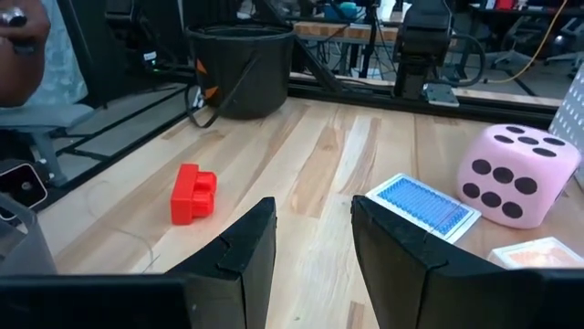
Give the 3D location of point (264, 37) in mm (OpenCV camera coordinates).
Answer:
(-36, -175, 416)

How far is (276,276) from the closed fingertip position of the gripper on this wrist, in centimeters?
15.4

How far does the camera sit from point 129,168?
0.37 m

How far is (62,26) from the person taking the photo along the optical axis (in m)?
2.16

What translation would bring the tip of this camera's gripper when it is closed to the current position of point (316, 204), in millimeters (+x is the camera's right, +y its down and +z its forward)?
(17, 26, 212)

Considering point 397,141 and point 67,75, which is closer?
point 397,141

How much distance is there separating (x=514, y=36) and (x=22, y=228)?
4.32m

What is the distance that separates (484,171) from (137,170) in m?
0.39

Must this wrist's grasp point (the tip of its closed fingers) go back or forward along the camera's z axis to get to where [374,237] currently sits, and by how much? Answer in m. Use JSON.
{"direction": "back", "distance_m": 0.026}

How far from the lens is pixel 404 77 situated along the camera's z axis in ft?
1.70

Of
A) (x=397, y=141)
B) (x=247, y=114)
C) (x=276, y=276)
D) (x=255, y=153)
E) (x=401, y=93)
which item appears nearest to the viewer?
(x=276, y=276)

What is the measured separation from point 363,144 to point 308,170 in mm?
108

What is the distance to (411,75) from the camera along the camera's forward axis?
515 mm

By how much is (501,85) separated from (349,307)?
11.806 feet

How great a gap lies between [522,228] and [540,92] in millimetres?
3410

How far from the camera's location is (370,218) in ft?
0.28

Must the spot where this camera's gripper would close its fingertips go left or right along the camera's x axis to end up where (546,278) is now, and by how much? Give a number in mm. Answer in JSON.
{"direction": "right", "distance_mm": 20}

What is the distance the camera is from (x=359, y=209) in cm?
9.5

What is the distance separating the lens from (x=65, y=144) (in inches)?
83.36

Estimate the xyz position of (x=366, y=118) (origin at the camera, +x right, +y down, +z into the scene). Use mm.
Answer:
(132, -77, 516)

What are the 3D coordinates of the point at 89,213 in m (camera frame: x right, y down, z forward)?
(-0.203, 0.051, 0.300)

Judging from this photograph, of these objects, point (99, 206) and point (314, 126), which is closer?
point (99, 206)

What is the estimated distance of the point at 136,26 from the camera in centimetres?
64.3

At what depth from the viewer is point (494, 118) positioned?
505mm

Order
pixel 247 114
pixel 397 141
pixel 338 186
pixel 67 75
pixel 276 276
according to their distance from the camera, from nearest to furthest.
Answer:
pixel 276 276
pixel 338 186
pixel 397 141
pixel 247 114
pixel 67 75

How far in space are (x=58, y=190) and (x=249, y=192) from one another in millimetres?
207
